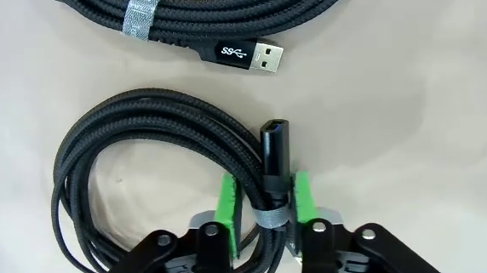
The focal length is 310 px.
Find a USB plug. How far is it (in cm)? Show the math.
Location: (241, 54)
Endpoints: (193, 48), (280, 58)
Span in pixels = sqrt((280 - 193)**2 + (58 - 48)**2) = 88 px
Actual span ~ 3.7 cm
Depth = focal length * actual span / span in pixels = 310 * 3.7 / 88 = 13.0 cm
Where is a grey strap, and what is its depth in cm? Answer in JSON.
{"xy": [143, 3], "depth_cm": 10.2}
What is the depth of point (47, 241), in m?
0.168
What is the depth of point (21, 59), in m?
0.122
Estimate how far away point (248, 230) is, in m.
0.167
